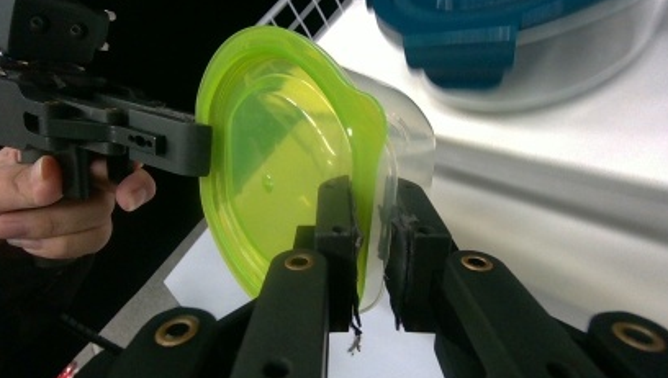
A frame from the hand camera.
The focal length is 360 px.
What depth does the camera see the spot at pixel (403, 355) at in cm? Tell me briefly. 34.1 cm from the camera.
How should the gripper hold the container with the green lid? Grip it gently but securely by the rim so the thin plastic doesn't bend or slip.
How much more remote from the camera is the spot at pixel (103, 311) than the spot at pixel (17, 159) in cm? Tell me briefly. The spot at pixel (103, 311) sits 112.8 cm further back.
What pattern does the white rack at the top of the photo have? An open grid
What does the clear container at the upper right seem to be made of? Clear glass or plastic
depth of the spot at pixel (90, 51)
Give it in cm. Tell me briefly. That's 19.8 cm.
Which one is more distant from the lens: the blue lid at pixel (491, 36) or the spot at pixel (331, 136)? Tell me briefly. The blue lid at pixel (491, 36), I'd say.
